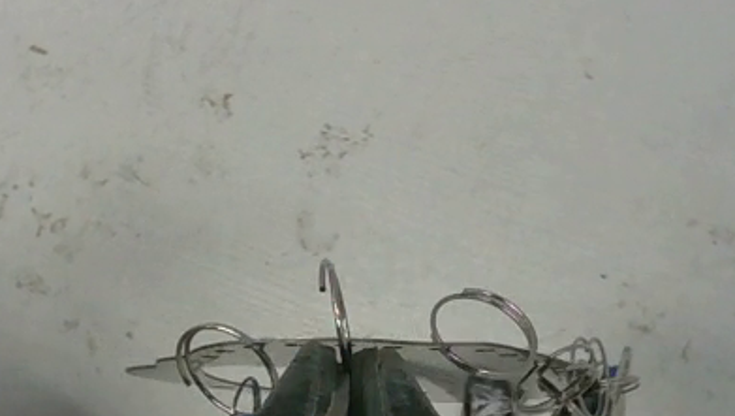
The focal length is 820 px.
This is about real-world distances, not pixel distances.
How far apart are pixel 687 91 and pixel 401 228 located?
0.148m

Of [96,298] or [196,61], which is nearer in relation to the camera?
[96,298]

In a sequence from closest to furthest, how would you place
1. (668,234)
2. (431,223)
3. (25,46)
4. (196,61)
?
(668,234) → (431,223) → (196,61) → (25,46)

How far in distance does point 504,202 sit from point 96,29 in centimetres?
25.4

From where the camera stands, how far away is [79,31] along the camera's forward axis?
47.1 cm

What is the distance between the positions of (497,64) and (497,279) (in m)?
0.110

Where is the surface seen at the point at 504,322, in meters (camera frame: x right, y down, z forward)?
(0.061, 0.051, 0.361)

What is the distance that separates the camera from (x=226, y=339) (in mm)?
385

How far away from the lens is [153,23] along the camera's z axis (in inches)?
18.16

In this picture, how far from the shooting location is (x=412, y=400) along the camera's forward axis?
0.352 ft

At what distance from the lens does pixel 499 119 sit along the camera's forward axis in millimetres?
398

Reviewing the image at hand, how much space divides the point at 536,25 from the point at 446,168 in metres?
0.087

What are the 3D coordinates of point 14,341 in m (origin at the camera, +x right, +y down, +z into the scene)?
(-0.179, 0.068, 0.409)

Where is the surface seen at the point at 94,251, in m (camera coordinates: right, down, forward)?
(-0.140, 0.023, 0.418)

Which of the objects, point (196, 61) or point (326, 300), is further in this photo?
point (196, 61)

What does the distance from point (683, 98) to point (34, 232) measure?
331 mm

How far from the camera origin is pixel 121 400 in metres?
0.385

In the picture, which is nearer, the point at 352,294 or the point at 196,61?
the point at 352,294

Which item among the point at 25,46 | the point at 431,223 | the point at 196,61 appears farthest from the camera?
the point at 25,46

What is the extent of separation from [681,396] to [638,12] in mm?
186

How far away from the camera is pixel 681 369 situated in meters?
0.340

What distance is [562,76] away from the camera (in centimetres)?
39.9

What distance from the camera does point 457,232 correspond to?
0.381 m
